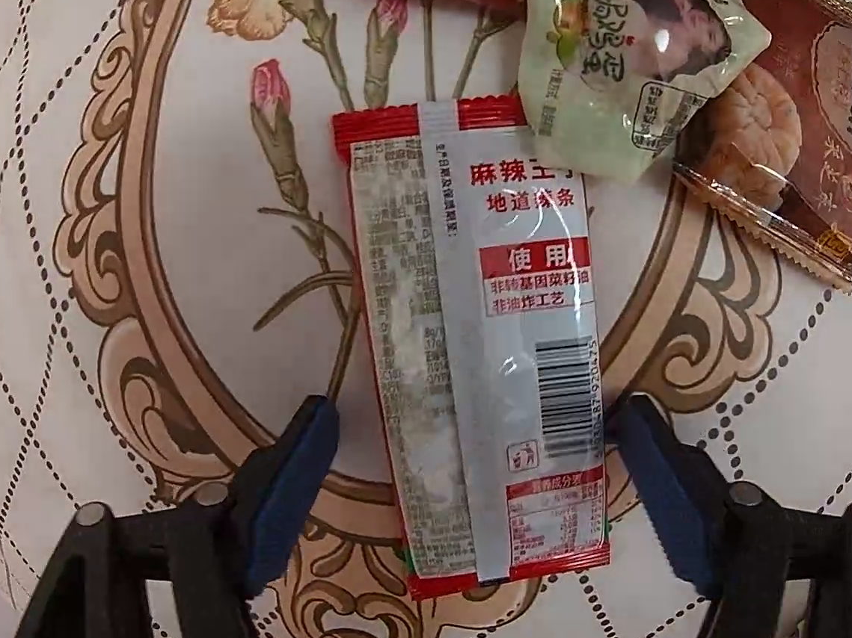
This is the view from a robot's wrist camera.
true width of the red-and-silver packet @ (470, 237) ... 4.9cm
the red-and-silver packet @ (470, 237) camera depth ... 9.6cm
